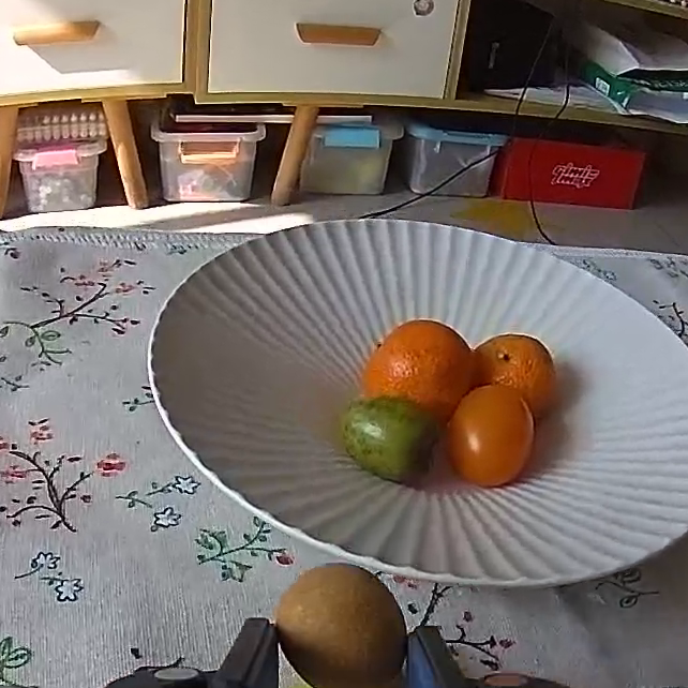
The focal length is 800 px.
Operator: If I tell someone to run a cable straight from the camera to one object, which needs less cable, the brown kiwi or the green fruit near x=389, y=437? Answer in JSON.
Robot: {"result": "the brown kiwi"}
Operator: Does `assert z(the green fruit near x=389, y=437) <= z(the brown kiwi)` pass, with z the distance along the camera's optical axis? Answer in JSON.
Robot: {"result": "no"}
